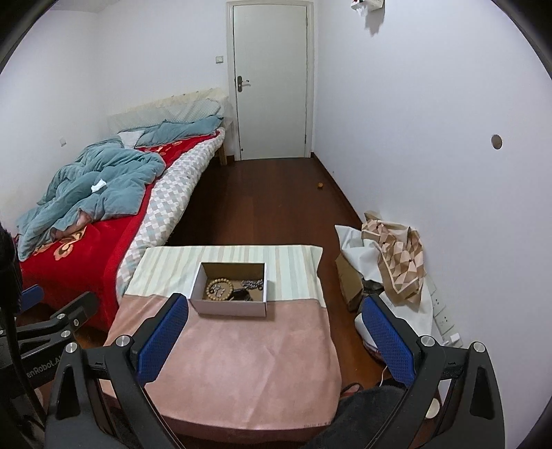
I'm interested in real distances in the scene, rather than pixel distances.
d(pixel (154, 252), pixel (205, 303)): 33.4 cm
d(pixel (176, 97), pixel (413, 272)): 246.2 cm
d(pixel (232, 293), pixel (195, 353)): 18.2 cm
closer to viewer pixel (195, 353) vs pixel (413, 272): pixel (195, 353)
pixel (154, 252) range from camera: 64.1 cm
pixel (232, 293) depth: 52.5 cm
